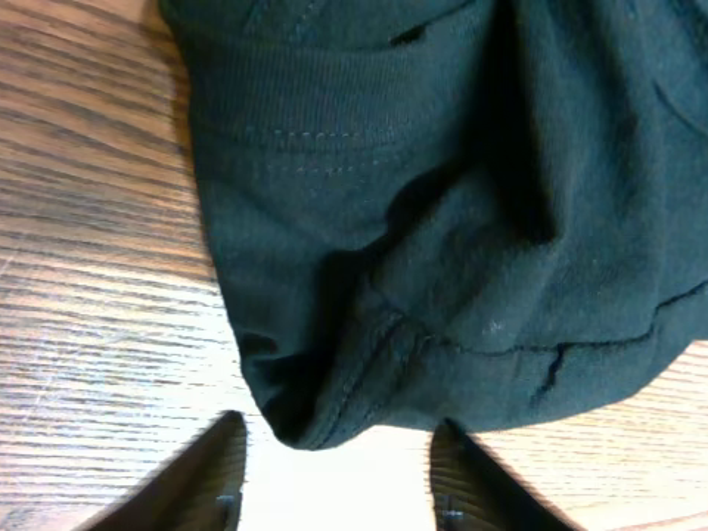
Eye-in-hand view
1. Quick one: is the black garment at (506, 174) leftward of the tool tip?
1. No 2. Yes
1
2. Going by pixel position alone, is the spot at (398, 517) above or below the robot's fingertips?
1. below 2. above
1
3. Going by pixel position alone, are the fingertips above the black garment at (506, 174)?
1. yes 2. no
2
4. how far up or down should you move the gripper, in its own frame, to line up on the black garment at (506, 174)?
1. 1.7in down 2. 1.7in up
2
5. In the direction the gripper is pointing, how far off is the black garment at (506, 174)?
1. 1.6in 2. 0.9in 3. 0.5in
1
